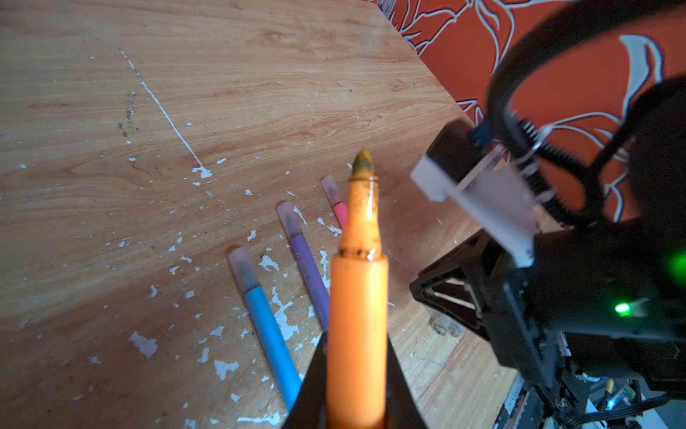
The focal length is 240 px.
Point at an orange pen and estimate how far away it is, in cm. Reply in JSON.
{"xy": [358, 325], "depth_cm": 5.7}
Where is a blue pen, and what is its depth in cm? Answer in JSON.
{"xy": [270, 335], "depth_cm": 18.7}
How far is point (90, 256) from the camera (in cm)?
17.5
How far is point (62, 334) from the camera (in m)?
0.152
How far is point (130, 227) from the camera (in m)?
0.193
